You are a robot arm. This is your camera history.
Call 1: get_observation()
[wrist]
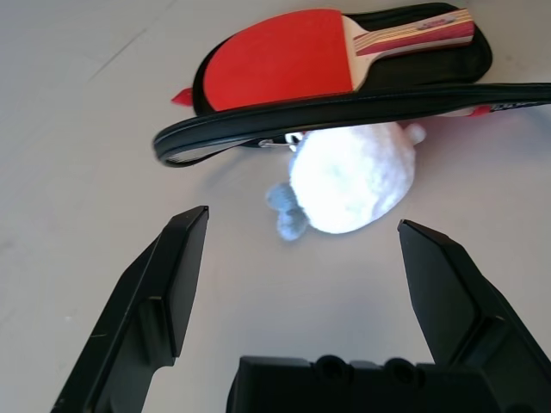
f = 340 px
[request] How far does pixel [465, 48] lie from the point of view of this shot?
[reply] 0.291 meters
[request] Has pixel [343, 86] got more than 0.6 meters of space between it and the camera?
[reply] No
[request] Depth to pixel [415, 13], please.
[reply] 0.319 meters
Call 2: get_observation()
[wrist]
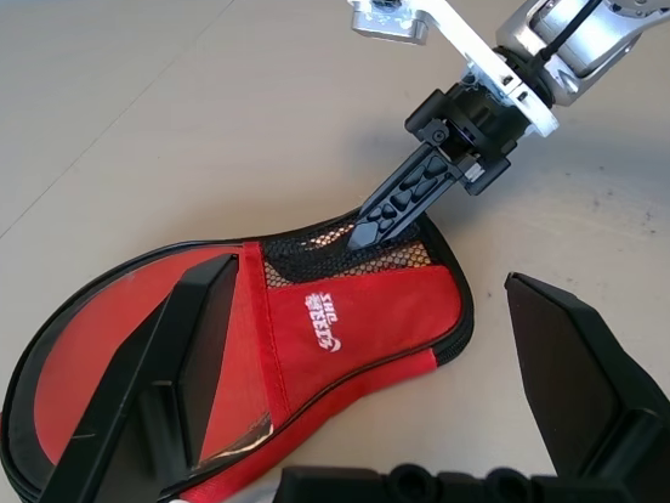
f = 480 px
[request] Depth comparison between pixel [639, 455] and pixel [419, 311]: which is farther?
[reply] Pixel [419, 311]
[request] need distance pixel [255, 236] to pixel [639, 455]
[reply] 0.305 meters
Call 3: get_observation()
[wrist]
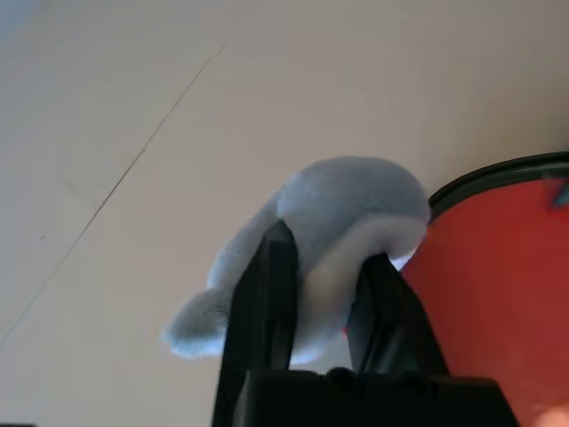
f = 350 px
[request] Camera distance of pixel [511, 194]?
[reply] 0.184 meters
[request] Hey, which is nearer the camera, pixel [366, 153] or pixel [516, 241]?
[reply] Pixel [516, 241]
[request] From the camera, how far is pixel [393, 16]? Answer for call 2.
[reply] 0.270 meters
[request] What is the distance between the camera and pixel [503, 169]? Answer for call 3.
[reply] 0.188 meters
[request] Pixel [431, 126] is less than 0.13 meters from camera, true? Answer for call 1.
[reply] No
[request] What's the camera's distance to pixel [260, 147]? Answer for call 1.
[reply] 0.292 meters
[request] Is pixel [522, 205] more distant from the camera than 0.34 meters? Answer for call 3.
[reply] No
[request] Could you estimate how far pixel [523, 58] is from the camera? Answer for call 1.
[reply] 0.285 meters
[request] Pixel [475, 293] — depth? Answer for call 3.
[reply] 0.180 meters
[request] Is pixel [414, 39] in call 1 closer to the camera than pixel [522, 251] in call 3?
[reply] No
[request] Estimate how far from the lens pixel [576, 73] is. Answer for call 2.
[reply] 0.261 meters
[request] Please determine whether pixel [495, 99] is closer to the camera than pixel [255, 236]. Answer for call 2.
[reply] Yes
